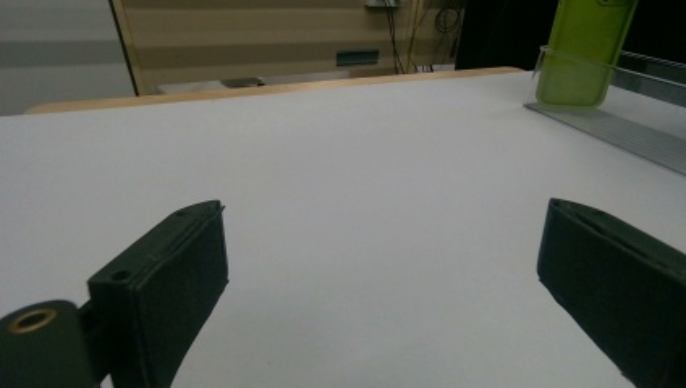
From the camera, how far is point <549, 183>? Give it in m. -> It's roughly 0.292 m from the lens.
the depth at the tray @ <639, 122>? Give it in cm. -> 34.3 cm from the camera.
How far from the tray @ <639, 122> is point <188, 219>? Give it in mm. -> I'd say 429 mm.
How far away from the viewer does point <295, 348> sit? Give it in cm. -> 15.7 cm from the camera.
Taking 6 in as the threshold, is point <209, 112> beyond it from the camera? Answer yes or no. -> Yes
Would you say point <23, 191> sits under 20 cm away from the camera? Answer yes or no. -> No
